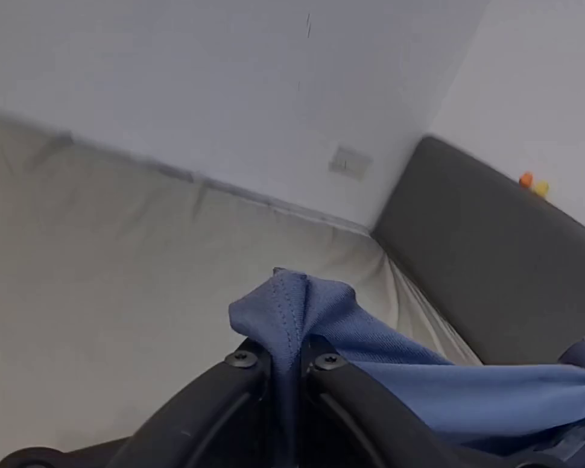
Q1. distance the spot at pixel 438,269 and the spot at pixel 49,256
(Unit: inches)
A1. Close to 45 in.

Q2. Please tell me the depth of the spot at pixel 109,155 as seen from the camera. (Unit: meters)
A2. Maybe 1.03 m.

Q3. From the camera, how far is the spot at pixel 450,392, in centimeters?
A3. 11 cm.

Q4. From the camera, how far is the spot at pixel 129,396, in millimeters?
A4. 457 mm or so.

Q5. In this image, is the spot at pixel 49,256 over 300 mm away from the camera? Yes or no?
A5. Yes

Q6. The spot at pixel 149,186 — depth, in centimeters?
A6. It's roughly 100 cm from the lens.

